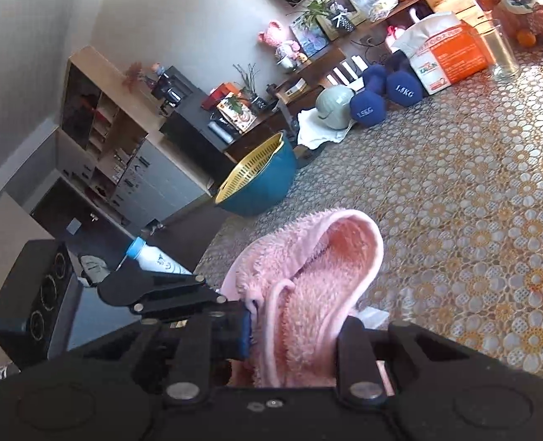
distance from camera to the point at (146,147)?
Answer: ~3.081 m
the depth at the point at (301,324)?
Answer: ~0.095 m
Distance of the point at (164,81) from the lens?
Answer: ~2.489 m
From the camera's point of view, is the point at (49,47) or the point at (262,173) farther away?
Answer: the point at (49,47)
